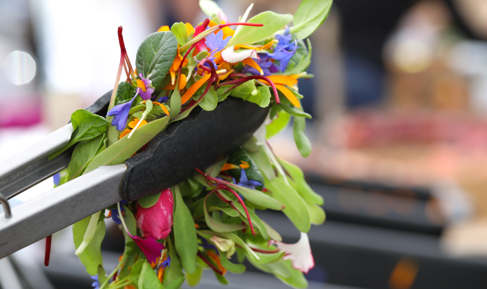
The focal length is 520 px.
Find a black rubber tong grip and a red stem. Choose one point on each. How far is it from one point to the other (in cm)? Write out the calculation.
Black rubber tong grip: pixel (187, 144), depth ≈ 26.1 cm
Red stem: pixel (232, 192), depth ≈ 27.5 cm
Difference across the image ≈ 3.4 cm
Depth difference = 27.5 − 26.1 = 1.4 cm
Total distance = √(difference across the image² + depth difference²) = √(3.4² + 1.4²) = 3.7 cm
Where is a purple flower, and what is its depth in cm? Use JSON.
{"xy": [284, 49], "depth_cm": 28.1}
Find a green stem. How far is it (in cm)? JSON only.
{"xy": [88, 233], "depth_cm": 26.7}
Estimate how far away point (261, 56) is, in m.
0.28
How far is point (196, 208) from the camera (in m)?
0.28
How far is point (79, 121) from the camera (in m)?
0.25
